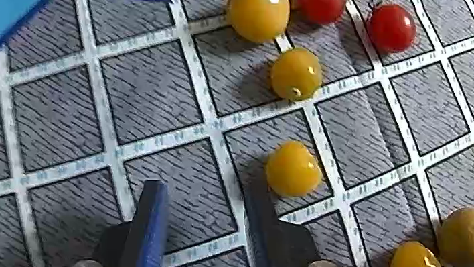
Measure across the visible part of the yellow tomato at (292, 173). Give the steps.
Actual span ≈ 2.1 cm
Endpoints: (275, 148), (308, 195)
Apparent span = √((308 − 275)² + (195 − 148)²) = 57 px
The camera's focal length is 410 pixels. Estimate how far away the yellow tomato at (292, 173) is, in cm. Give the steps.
Distance from the camera = focal length × actual span ÷ apparent span = 410 × 2.1 ÷ 57 = 15.1 cm
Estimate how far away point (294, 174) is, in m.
0.141
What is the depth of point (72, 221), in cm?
14.0
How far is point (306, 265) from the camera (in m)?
0.080
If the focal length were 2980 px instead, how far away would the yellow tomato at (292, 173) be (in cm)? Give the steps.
Distance from the camera = focal length × actual span ÷ apparent span = 2980 × 2.1 ÷ 57 = 109.8 cm
